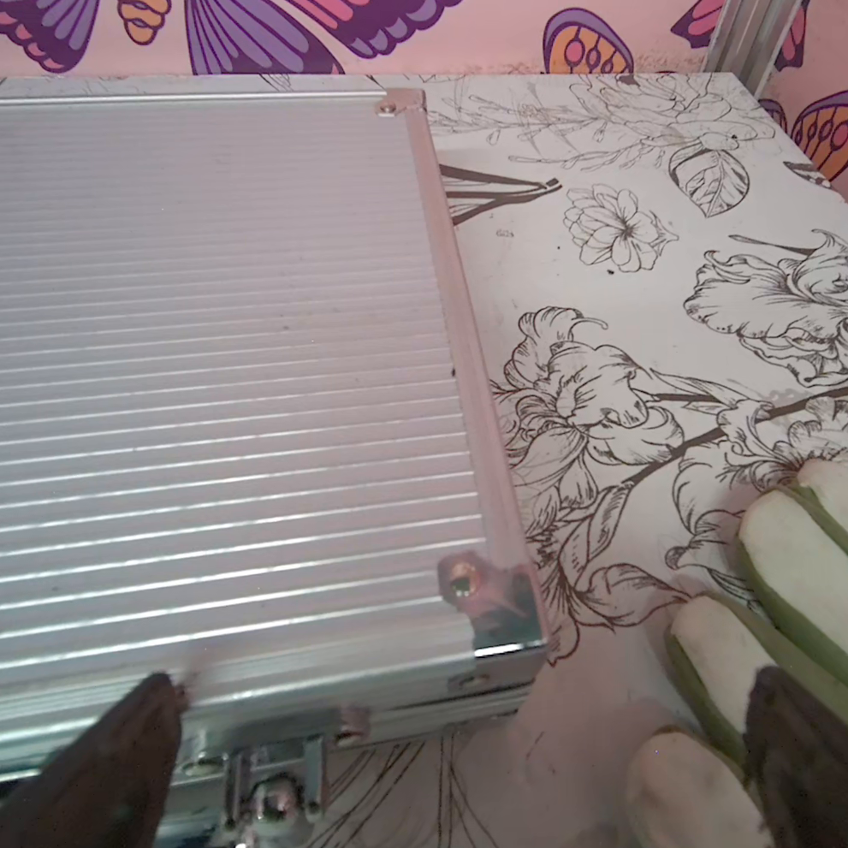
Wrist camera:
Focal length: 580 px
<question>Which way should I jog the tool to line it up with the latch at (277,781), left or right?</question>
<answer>Looks like left.</answer>
